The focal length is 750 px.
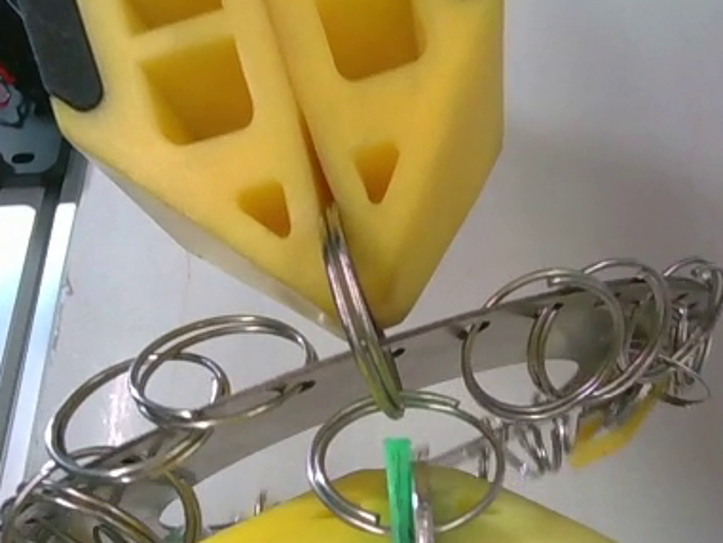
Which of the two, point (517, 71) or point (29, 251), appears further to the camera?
point (517, 71)

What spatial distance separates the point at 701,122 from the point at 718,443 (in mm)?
172

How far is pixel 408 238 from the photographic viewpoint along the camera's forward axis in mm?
80

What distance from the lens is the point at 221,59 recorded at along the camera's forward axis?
0.081 meters

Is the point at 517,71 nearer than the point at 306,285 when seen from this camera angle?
No

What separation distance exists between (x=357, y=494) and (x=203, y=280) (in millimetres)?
266

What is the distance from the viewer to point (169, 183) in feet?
0.261

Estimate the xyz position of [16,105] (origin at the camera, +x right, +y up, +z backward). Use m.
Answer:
(-0.175, 0.085, -0.384)

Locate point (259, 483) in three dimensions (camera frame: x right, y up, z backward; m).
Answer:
(-0.039, -0.082, -0.295)

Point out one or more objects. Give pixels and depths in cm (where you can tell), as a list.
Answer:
- green-headed key (401, 517): 7.2 cm
- keyring (361, 323)
- yellow tag (611, 439)

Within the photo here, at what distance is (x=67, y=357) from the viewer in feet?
1.063

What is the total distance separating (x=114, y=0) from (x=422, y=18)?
0.033 meters

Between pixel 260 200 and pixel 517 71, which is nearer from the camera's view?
pixel 260 200

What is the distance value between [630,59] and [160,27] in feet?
1.212

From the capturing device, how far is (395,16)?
8.2 centimetres

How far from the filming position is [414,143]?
0.078 metres

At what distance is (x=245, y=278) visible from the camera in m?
0.089

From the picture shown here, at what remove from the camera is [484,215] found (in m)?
0.353
